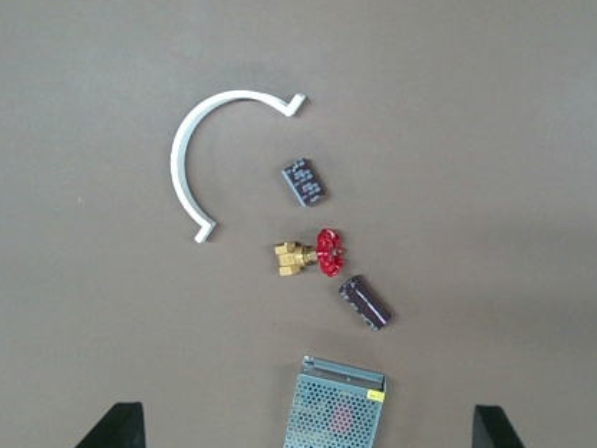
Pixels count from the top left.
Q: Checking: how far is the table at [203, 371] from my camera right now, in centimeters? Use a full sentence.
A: The table at [203, 371] appears at a camera distance of 68 cm.
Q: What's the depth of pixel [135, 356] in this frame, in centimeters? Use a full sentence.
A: From where the picture was taken, pixel [135, 356] is about 69 cm away.
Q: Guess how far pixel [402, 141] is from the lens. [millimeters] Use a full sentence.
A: The range from the camera to pixel [402, 141] is 608 mm.
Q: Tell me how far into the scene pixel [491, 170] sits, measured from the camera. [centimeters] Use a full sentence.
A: The distance from the camera to pixel [491, 170] is 60 cm.
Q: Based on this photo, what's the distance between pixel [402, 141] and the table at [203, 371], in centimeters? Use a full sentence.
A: As the crow flies, pixel [402, 141] to the table at [203, 371] is 36 cm.
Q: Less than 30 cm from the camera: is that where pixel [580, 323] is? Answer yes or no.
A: no
